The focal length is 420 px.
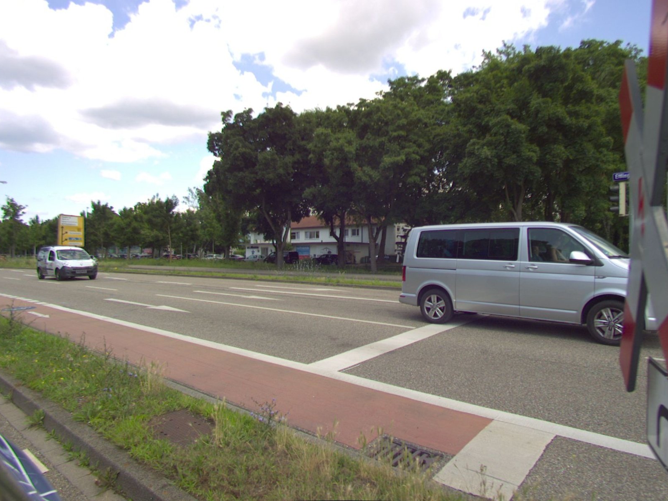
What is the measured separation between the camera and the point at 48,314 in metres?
10.1

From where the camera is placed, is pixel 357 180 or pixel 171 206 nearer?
pixel 357 180

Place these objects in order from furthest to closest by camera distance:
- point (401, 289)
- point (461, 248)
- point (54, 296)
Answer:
point (54, 296) > point (401, 289) > point (461, 248)

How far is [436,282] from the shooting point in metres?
8.08

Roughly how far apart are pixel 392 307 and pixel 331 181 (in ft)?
83.9

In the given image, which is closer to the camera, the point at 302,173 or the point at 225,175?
the point at 225,175

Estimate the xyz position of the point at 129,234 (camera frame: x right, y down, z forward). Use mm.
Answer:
(-26864, -2093, 55616)

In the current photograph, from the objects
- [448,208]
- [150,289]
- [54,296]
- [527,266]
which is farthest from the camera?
[448,208]

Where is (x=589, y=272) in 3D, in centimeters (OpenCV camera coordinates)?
(404, 34, 647)

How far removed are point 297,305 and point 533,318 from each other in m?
6.00

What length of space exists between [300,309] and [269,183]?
23.3 meters

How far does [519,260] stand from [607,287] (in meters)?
1.37

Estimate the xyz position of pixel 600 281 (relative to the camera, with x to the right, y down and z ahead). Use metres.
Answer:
(4.30, 0.48, 6.61)

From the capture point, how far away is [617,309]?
6595 mm

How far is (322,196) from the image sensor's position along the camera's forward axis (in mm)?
29236

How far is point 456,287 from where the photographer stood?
7.79 metres

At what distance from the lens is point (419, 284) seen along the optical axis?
328 inches

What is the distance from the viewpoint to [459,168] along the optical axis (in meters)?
22.9

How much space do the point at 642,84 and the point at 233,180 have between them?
104ft

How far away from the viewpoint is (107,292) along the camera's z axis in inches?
608

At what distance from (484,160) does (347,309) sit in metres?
13.3

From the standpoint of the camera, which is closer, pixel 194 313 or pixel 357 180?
pixel 194 313

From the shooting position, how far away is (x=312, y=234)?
3116 inches
